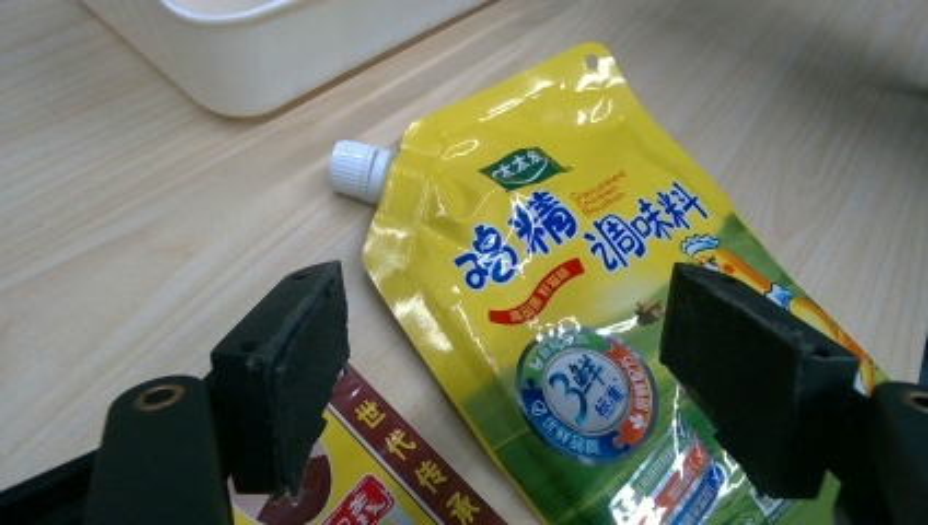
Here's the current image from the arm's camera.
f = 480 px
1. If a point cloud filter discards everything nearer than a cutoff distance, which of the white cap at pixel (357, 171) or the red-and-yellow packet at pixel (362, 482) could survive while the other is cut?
the white cap
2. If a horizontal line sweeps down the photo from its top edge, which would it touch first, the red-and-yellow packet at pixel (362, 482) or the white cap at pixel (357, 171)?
the white cap
